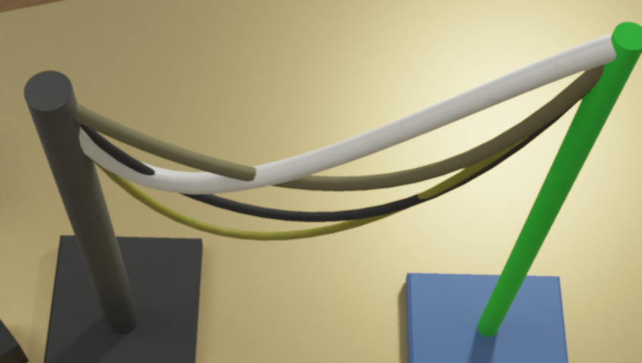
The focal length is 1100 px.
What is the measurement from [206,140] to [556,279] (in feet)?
0.85

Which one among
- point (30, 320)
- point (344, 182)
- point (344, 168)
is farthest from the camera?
point (344, 168)

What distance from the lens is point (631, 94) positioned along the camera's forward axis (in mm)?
814

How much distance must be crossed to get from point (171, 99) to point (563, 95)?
39.4 centimetres

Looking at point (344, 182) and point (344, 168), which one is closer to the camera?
point (344, 182)

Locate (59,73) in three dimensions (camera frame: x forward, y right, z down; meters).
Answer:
(0.469, -0.111, -0.046)

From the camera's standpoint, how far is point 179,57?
0.81m

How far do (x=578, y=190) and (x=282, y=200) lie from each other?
20.7cm

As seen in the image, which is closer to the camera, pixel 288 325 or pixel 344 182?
pixel 344 182

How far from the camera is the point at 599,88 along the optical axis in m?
0.45

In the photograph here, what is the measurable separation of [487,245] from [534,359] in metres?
0.09

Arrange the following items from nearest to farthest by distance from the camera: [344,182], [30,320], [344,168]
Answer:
[344,182] < [30,320] < [344,168]

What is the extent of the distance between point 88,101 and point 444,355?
311 mm

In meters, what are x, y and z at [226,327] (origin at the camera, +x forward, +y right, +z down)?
(0.716, -0.061, 0.094)

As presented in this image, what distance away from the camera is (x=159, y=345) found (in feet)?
2.27

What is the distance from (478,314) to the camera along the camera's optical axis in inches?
27.99

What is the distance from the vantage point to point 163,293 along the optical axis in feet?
2.33

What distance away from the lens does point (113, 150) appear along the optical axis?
0.51m

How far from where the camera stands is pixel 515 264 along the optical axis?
60.7 centimetres

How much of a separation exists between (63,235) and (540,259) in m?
0.32

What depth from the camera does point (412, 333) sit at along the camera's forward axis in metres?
0.70

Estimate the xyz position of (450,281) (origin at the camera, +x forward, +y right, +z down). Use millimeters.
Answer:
(721, 85, 65)

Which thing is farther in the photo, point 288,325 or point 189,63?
point 189,63
